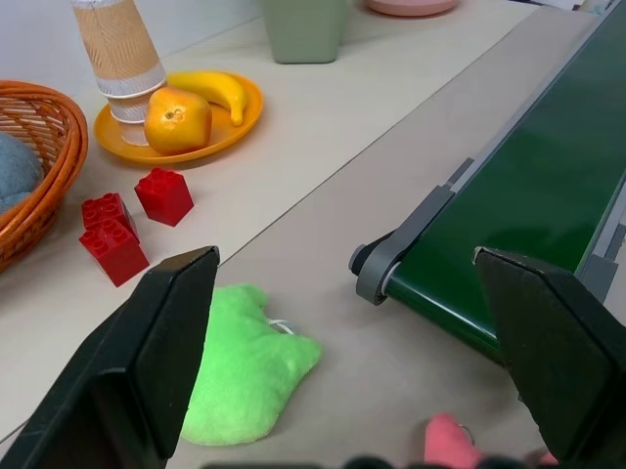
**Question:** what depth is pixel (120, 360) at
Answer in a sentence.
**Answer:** Along the camera's viewing axis, pixel (120, 360) is 5.9 cm out.

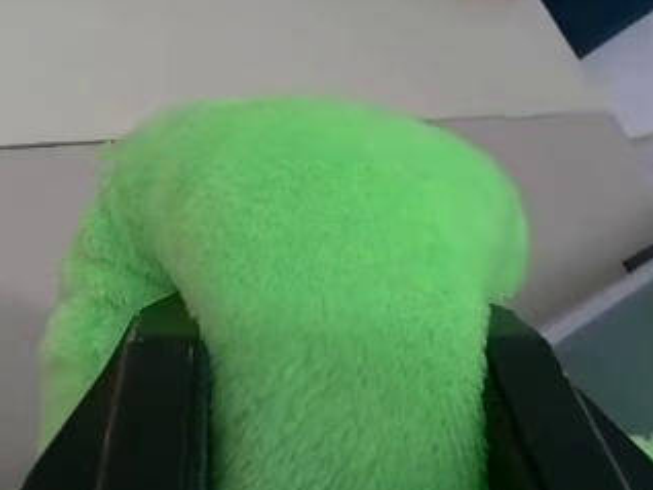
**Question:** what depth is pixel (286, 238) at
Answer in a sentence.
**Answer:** Along the camera's viewing axis, pixel (286, 238) is 8.0 cm out.

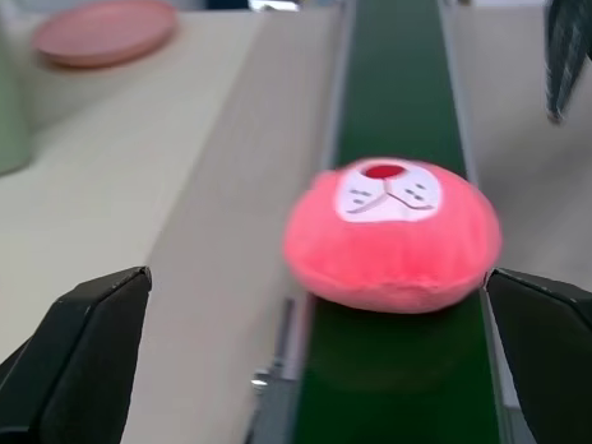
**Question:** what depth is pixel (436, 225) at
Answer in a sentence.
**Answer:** Along the camera's viewing axis, pixel (436, 225) is 20.1 cm out.

